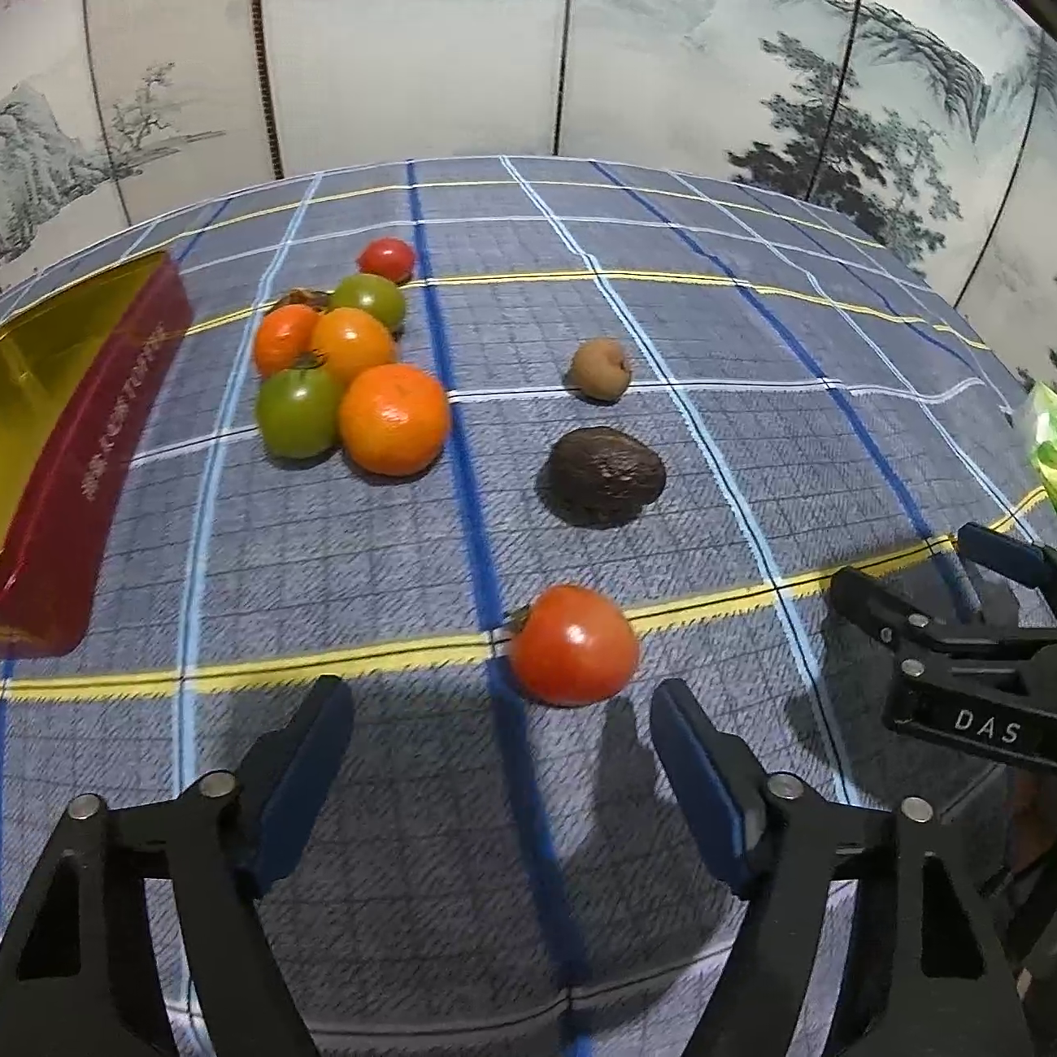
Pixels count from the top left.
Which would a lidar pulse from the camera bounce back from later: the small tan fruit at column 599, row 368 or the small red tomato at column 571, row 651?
the small tan fruit

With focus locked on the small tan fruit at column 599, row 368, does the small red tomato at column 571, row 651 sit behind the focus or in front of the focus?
in front of the focus

